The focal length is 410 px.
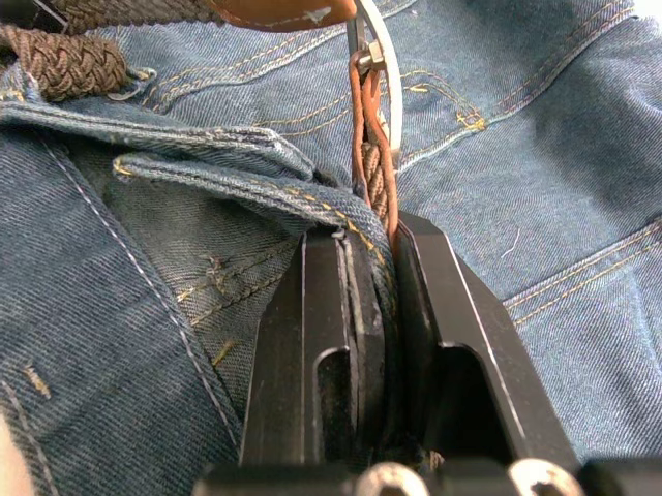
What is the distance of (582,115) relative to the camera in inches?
7.40

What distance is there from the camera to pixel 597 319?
0.131 meters

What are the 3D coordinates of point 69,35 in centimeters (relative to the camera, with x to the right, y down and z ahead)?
(-7.8, -6.3, 12.2)

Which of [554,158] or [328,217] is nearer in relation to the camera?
[328,217]

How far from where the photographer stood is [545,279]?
136 mm

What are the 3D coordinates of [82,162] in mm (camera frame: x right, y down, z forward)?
(-69, -23, 113)

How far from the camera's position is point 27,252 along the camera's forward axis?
9.3 centimetres

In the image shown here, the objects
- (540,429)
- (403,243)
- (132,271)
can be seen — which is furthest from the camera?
(132,271)

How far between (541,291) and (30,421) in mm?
139

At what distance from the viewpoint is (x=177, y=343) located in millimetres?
91

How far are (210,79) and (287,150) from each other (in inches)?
3.28

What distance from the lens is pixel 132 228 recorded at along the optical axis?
107 millimetres

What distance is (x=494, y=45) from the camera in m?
0.216

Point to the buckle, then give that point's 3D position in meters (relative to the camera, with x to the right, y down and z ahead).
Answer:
[379, 63], at (0.011, -0.039, 0.087)

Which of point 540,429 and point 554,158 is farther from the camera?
point 554,158

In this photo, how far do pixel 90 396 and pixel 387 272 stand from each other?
0.211ft

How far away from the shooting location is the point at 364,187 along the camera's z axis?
8.3 cm

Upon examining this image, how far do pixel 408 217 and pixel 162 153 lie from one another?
0.054 m
